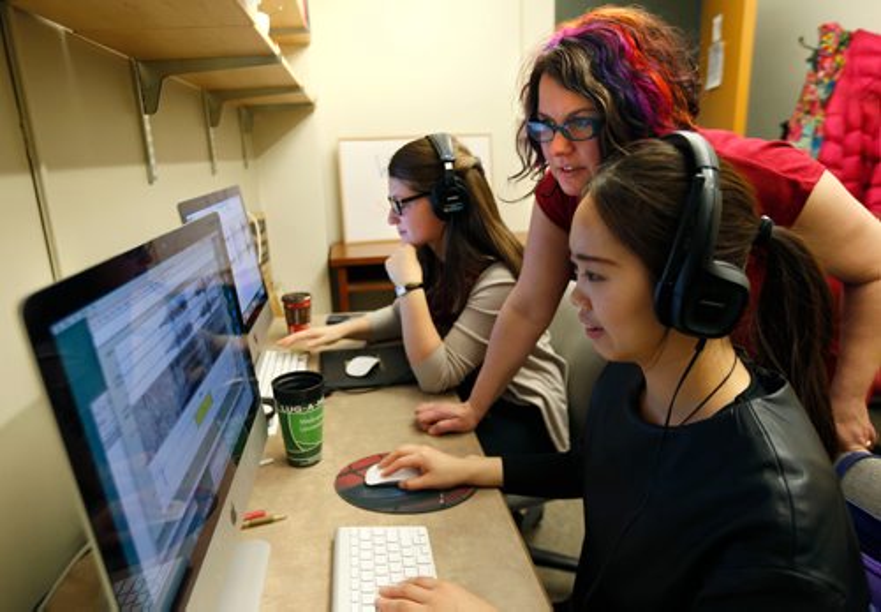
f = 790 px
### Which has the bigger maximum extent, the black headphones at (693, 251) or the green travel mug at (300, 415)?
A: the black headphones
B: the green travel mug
A: the black headphones

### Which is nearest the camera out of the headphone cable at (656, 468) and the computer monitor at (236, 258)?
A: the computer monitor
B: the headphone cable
B: the headphone cable

